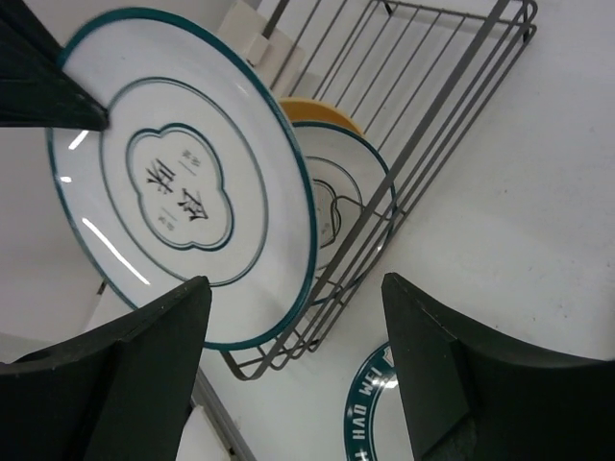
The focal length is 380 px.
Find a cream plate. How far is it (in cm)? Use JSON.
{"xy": [193, 187], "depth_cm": 20.0}
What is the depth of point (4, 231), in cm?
64.7
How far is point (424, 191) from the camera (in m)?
0.367
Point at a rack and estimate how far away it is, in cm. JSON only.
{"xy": [415, 71], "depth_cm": 40.3}
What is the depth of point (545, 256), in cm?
29.1
